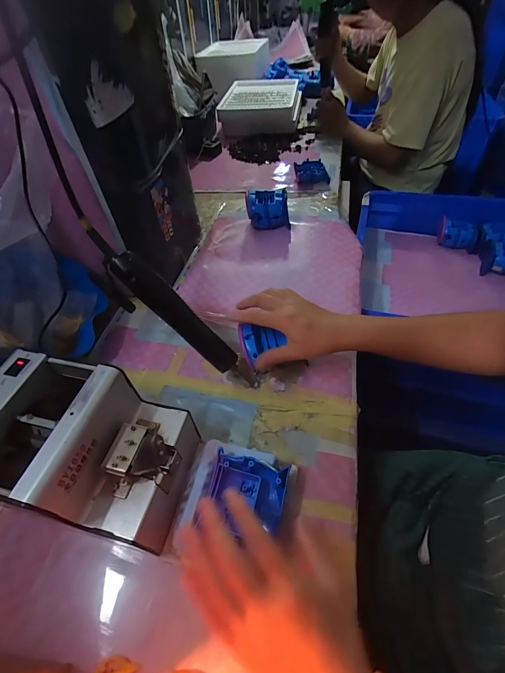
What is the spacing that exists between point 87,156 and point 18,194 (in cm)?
9.3

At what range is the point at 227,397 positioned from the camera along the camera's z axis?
436mm

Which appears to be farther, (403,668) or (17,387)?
(403,668)

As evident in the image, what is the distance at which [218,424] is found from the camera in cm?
40.8

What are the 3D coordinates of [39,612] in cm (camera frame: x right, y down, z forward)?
(-20.3, 26.2, 29.9)

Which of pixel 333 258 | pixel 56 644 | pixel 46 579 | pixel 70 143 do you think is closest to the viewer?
pixel 56 644

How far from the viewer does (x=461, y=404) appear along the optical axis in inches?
27.15

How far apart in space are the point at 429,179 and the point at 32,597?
1.301m

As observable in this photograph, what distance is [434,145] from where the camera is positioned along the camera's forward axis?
0.933 m

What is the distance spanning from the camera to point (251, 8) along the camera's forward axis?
1.705m

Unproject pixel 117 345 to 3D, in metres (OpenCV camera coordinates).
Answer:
(-0.216, 0.015, 0.502)

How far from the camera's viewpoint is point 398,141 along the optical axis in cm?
83.9

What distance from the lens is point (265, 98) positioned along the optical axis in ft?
3.493

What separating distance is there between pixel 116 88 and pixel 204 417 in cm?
39.8

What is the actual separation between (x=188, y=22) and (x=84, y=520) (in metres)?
1.515

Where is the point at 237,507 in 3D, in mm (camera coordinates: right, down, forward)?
(-12, 140, 258)

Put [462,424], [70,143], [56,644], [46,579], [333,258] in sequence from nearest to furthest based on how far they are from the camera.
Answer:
[56,644] → [46,579] → [70,143] → [333,258] → [462,424]

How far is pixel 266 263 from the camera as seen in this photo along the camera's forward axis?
60.4cm

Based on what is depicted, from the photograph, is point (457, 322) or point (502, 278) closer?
point (457, 322)

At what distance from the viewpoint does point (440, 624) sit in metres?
0.303

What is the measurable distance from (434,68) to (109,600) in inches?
45.59

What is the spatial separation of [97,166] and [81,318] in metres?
0.232

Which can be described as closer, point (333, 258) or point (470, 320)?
point (470, 320)
